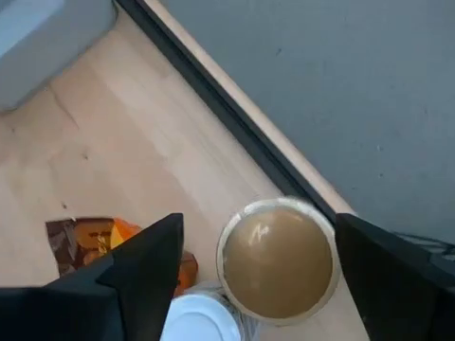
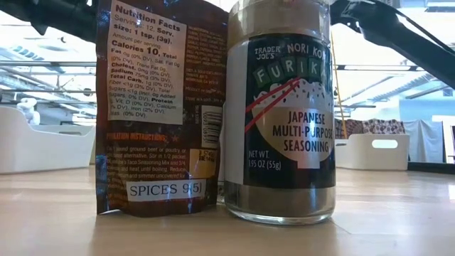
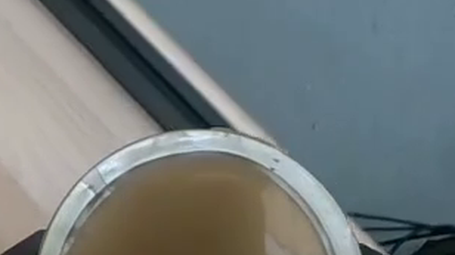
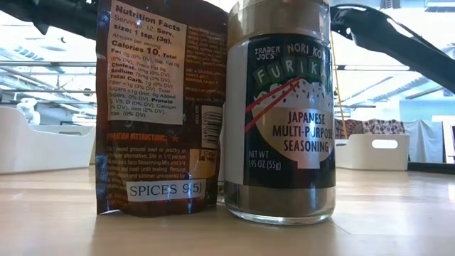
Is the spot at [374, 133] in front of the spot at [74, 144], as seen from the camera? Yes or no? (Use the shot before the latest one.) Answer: No.
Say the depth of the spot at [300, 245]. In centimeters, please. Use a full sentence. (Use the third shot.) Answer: The range from the camera to the spot at [300, 245] is 8.2 centimetres.
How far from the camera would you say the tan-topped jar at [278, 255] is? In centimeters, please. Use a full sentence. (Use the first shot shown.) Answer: The tan-topped jar at [278, 255] is at a depth of 14.2 centimetres.
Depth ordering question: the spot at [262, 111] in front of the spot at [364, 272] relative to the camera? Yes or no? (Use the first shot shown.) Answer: No.
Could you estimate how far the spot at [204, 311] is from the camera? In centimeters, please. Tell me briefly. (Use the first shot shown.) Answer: The spot at [204, 311] is at a depth of 14.6 centimetres.
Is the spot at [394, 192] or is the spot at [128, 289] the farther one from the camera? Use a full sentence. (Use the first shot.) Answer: Depth comparison of the spot at [394, 192] and the spot at [128, 289]: the farther is the spot at [394, 192].
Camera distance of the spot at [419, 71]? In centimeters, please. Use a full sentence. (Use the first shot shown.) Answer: The distance from the camera to the spot at [419, 71] is 25.9 centimetres.
